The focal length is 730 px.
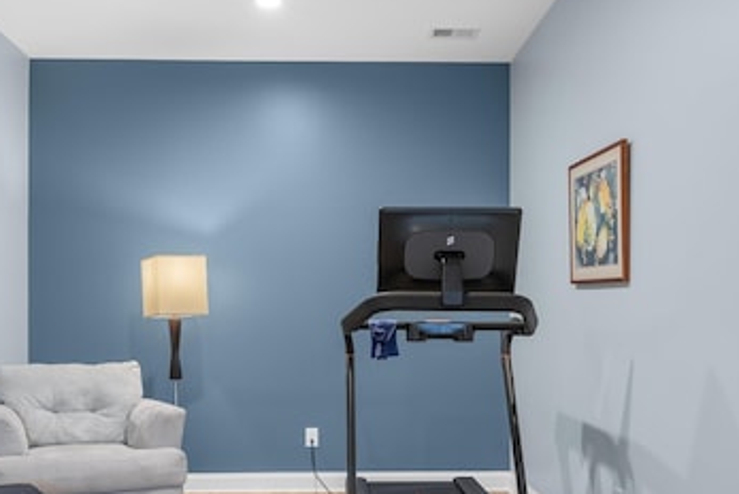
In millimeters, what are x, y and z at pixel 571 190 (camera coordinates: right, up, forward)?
(990, 265, 3688)

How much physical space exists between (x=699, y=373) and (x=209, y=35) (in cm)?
333

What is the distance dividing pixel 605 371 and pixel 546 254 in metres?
1.07

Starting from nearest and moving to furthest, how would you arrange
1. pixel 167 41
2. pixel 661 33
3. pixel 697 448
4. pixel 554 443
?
1. pixel 697 448
2. pixel 661 33
3. pixel 554 443
4. pixel 167 41

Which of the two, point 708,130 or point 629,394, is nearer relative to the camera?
point 708,130

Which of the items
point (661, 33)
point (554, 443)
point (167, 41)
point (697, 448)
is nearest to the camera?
point (697, 448)

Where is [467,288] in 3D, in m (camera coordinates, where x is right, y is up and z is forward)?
(0.41, -0.18, 3.13)

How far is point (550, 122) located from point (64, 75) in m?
3.09

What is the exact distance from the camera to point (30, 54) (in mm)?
4774

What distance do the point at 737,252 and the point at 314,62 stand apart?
10.9ft

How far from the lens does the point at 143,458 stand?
3408 millimetres

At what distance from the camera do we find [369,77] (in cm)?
497

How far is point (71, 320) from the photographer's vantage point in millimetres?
4681

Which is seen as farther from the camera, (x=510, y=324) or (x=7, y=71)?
(x=7, y=71)

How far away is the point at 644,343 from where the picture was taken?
2850 mm

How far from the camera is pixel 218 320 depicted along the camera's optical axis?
187 inches

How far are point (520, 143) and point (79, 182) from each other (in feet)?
9.35

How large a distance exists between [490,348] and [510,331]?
5.29 ft

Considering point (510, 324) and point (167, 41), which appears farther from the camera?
point (167, 41)

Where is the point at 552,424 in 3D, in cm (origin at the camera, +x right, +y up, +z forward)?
(99, -97, 392)

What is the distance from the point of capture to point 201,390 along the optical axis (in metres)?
4.68

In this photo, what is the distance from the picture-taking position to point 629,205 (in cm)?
305

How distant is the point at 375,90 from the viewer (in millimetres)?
4969
